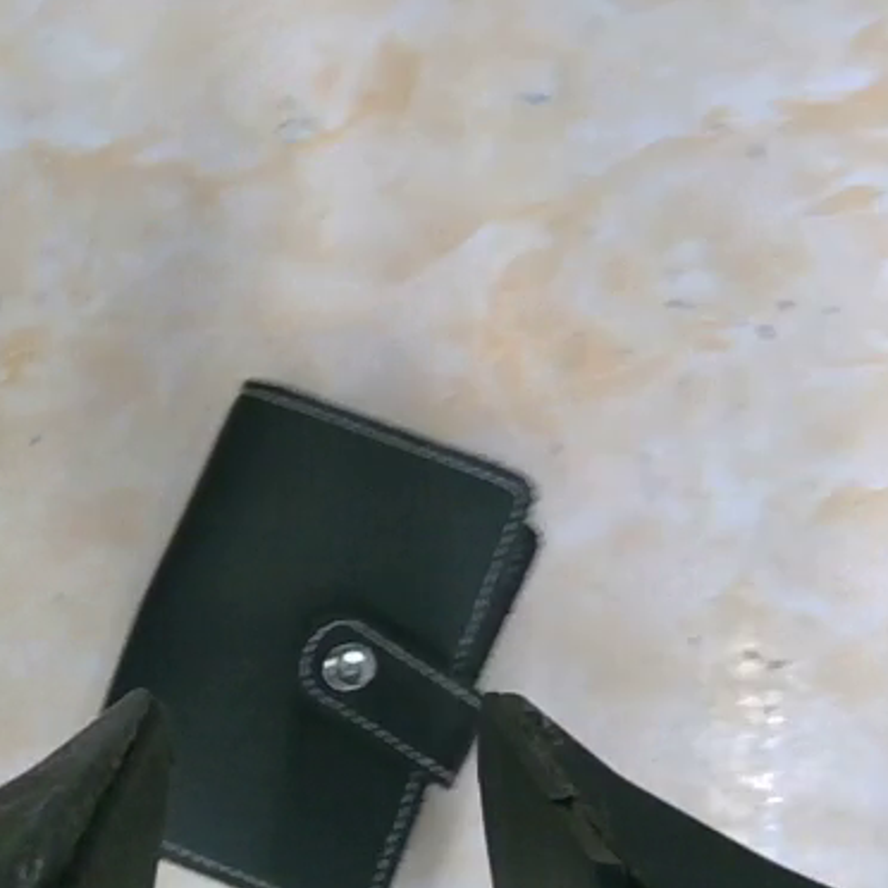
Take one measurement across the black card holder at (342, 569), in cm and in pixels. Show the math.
Physical size ≈ 10.4 cm
Opposite edges: (224, 879), (403, 433)
Apparent size = √((403 - 224)² + (879 - 433)²) = 481 px
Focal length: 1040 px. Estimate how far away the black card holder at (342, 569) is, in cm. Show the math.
Distance = focal length · physical size / apparent size = 1040 · 10.4 / 481 = 22.5 cm
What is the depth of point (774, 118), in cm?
24.0
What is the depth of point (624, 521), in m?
0.237
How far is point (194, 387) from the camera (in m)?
0.251
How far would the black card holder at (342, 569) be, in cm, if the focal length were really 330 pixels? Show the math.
Distance = focal length · physical size / apparent size = 330 · 10.4 / 481 = 7.1 cm
